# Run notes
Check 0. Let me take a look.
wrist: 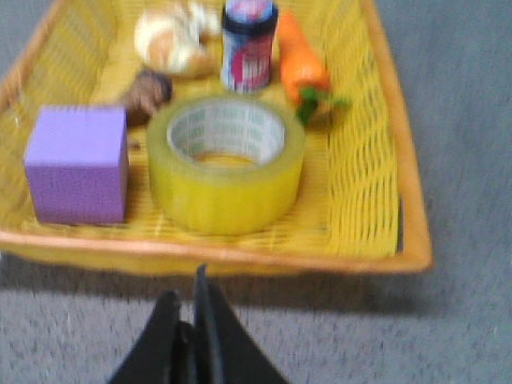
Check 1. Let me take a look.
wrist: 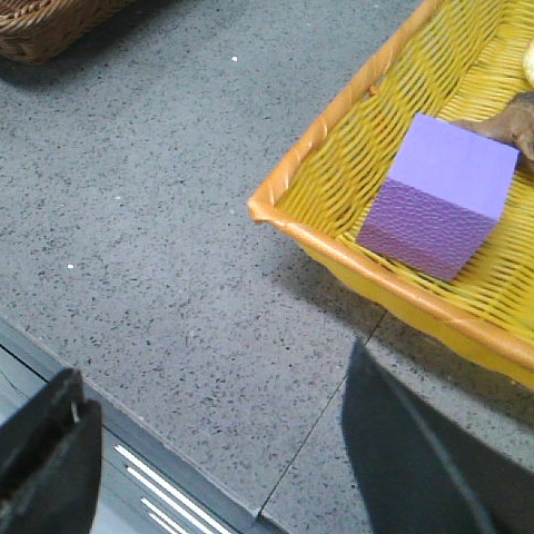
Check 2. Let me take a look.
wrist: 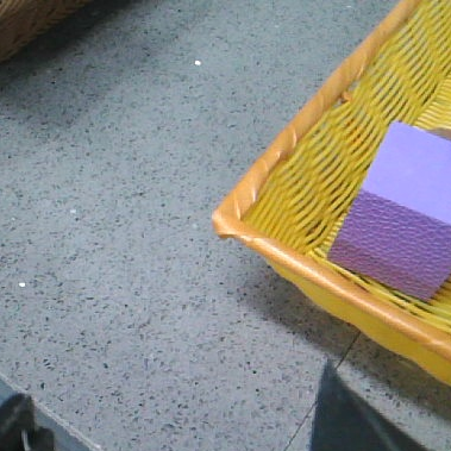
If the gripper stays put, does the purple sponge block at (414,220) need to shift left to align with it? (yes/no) Yes
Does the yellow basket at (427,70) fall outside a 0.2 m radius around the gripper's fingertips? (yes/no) Yes
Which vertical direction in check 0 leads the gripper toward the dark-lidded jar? up
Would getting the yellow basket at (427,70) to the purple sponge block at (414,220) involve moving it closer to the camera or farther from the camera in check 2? closer
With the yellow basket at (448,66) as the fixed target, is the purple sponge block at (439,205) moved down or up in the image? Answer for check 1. up
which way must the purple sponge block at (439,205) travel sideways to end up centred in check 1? left
